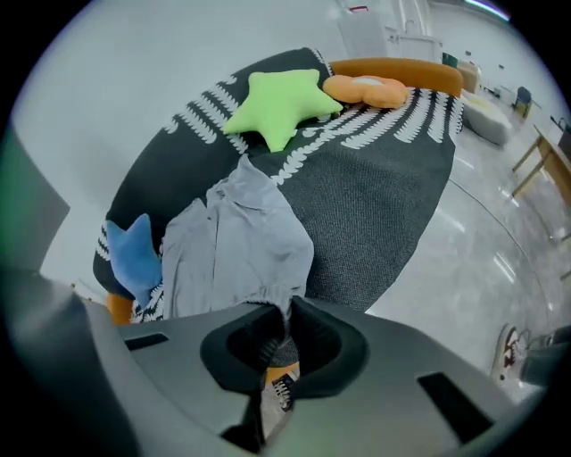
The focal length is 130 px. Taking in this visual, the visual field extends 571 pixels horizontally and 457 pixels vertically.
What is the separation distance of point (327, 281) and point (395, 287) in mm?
103

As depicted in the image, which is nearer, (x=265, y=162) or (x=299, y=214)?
(x=299, y=214)

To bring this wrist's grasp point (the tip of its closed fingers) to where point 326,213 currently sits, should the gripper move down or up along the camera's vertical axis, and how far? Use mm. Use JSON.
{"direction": "up", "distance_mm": 78}

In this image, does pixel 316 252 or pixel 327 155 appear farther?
pixel 327 155

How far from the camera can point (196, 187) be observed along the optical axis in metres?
0.43

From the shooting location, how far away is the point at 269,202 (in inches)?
10.68

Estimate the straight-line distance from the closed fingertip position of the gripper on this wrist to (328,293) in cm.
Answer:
10.5

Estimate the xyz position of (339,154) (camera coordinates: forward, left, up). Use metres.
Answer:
(0.238, -0.102, 0.146)

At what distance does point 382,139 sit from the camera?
9.21 inches

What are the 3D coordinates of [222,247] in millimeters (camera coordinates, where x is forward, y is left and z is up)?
(277, 142, -41)

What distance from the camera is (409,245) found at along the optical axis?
155 mm

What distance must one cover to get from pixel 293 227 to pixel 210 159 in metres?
0.43

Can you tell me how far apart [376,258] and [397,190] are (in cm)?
11.5

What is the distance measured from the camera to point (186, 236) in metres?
0.35

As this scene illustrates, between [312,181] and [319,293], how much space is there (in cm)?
19.6

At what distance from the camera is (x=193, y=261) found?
0.29m

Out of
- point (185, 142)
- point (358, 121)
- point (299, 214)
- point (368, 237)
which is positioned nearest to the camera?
point (368, 237)

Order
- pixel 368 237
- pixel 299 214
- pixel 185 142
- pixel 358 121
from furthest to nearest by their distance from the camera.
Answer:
pixel 185 142 > pixel 358 121 > pixel 299 214 > pixel 368 237

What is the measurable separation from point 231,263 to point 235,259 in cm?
1.1

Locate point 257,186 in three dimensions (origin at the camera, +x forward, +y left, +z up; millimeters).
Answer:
(296, 69, 95)

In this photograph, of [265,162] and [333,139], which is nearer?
[333,139]

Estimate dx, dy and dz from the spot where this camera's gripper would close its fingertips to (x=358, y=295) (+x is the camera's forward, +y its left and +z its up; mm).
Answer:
(59, -105, -41)

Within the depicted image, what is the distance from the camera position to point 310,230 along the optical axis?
219 millimetres

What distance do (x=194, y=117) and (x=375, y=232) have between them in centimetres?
60.4

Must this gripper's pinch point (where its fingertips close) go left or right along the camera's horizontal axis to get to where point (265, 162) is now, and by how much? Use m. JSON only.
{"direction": "left", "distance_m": 0.054}

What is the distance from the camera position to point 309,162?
269 mm

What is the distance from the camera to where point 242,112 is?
0.34 metres
